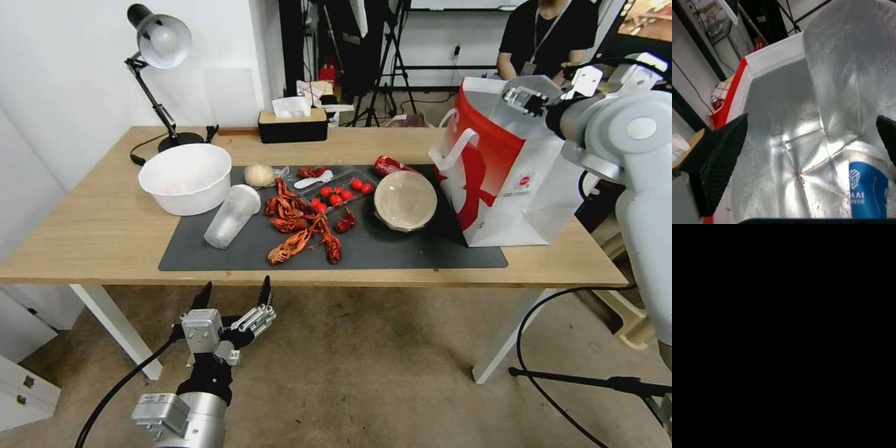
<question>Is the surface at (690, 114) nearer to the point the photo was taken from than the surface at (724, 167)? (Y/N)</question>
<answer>N</answer>
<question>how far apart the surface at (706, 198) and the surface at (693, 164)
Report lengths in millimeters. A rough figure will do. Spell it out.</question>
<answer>thirteen millimetres</answer>
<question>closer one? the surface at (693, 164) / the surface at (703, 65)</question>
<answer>the surface at (693, 164)</answer>
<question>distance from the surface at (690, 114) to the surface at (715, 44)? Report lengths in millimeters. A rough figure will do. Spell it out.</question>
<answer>eight hundred fifty-nine millimetres</answer>
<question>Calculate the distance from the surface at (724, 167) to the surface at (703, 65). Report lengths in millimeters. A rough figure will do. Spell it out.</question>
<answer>one thousand one hundred ninety millimetres</answer>
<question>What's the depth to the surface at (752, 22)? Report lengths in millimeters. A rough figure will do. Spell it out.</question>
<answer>two thousand two hundred fifty millimetres</answer>
